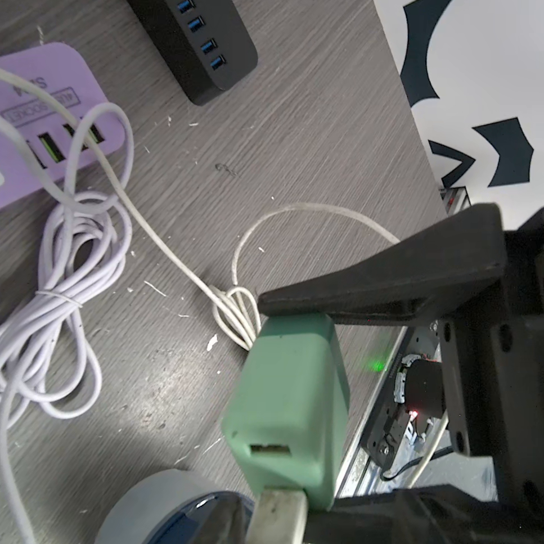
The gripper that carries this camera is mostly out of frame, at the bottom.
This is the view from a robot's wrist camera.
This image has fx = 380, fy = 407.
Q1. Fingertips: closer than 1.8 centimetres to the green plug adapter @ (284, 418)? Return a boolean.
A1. false

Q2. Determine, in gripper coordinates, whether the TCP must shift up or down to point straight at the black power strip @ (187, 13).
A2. up

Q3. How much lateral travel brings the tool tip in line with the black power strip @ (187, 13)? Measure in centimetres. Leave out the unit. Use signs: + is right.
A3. -7.4

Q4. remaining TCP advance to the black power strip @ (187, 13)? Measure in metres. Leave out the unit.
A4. 0.210

